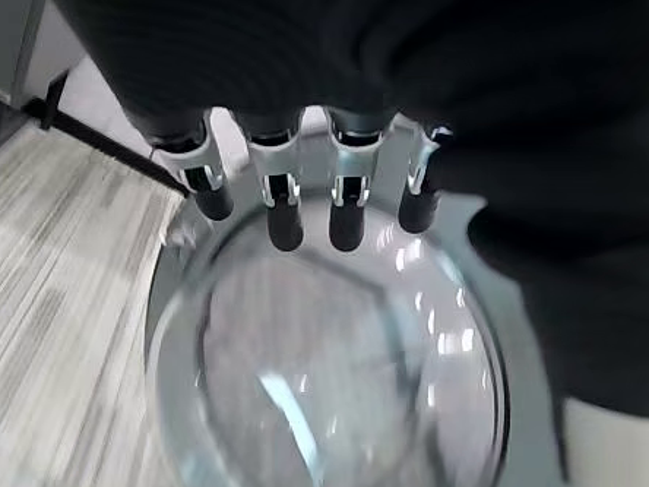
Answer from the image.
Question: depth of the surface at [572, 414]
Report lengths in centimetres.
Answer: 7.7 cm

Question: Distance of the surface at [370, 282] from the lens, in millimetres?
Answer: 323 mm

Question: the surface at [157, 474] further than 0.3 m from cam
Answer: Yep

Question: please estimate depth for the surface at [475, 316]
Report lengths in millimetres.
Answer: 290 mm

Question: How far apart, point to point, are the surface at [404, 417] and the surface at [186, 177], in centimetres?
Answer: 25.7 cm

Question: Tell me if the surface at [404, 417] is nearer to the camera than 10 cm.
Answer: Nope

